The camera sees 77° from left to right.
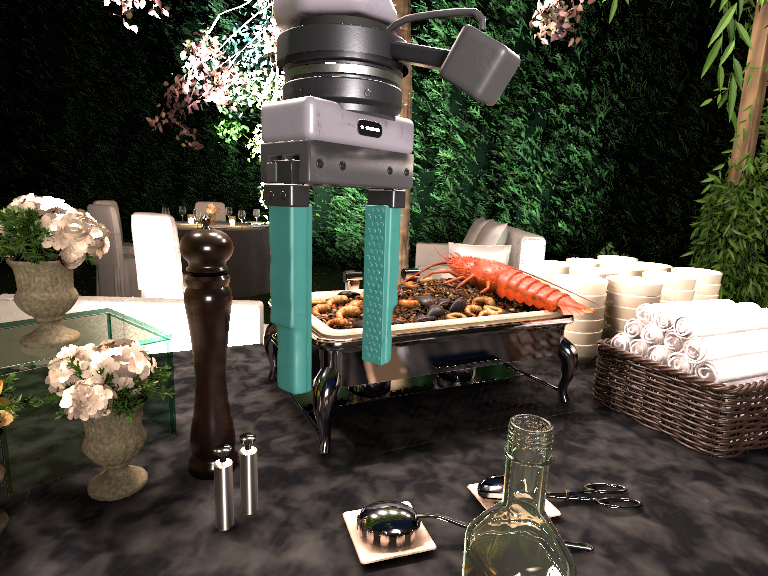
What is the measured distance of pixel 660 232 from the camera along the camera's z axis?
541.1 centimetres

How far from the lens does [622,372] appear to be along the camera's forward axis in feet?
3.32

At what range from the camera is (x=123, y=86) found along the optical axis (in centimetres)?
923.6

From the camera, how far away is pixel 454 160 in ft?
20.13

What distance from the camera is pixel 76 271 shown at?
21.938 ft

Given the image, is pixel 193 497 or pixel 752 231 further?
pixel 752 231

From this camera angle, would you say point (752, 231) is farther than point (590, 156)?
No

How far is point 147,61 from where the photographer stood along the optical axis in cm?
890.9

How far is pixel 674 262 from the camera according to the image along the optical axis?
18.886ft

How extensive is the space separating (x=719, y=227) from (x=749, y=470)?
1.75 m

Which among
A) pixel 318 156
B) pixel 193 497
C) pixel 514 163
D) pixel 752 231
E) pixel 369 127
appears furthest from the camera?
pixel 514 163

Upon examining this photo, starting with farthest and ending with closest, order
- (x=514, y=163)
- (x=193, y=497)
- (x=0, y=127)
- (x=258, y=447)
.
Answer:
(x=0, y=127) → (x=514, y=163) → (x=258, y=447) → (x=193, y=497)

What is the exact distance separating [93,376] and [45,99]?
426.77 inches

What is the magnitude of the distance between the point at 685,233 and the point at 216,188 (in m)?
7.46

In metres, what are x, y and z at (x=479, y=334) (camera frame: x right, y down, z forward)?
(0.176, 0.086, 0.894)

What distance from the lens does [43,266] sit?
69.7cm

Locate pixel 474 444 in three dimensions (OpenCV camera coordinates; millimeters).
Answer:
(160, 277, 858)

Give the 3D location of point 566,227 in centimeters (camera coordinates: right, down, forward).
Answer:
(220.1, -72.9, 585.0)

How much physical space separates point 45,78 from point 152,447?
1065.7 centimetres

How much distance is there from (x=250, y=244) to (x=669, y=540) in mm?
5205

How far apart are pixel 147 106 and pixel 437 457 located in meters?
9.74

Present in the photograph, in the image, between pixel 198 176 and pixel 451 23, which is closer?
pixel 451 23

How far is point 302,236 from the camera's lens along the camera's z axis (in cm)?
24.2
